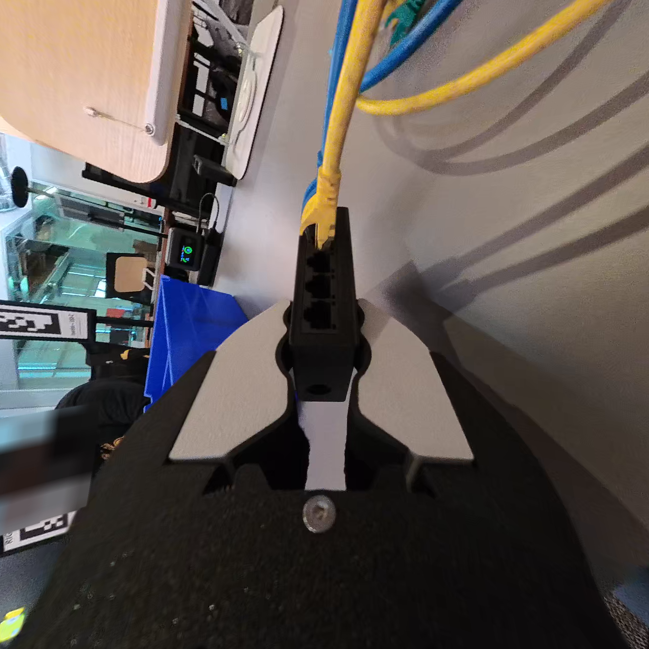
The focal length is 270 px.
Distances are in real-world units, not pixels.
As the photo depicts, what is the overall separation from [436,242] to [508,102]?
64mm

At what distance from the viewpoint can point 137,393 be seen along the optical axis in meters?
0.945

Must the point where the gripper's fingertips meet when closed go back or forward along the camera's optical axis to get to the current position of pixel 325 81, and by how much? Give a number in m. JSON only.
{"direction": "forward", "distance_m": 0.114}

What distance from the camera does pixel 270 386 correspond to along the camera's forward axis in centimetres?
8.0

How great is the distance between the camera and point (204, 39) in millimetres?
3216

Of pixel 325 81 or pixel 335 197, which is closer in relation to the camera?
pixel 335 197

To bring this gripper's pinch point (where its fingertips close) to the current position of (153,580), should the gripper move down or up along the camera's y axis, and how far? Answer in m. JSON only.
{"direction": "down", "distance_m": 0.049}

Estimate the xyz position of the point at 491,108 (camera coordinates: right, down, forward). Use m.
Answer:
(0.077, -0.100, 0.126)

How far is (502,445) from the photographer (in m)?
0.064

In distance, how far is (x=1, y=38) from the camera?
0.329 meters

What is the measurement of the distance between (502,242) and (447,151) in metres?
0.062

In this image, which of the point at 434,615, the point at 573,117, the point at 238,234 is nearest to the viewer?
the point at 434,615

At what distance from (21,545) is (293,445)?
177.2cm

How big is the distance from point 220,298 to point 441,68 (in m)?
0.347

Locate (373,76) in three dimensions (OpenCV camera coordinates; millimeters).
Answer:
(26, -130, 143)

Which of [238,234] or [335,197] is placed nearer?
[335,197]

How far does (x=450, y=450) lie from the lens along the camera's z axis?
0.208 ft

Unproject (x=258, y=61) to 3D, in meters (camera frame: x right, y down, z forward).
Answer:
(-0.105, -0.417, 0.432)

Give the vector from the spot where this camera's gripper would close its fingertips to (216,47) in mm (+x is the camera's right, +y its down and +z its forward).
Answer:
(-731, -1865, 1703)

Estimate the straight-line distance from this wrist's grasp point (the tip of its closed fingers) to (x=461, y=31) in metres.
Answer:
0.161

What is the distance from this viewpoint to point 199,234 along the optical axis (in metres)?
0.544

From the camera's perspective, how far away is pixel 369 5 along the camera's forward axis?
0.066 metres

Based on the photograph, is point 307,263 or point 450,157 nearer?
point 307,263

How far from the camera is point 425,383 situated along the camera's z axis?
0.081m

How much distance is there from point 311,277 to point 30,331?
1.202m

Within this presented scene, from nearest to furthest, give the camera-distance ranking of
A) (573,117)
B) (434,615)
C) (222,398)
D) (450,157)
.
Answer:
(434,615)
(222,398)
(573,117)
(450,157)

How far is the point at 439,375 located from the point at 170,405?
0.256 ft
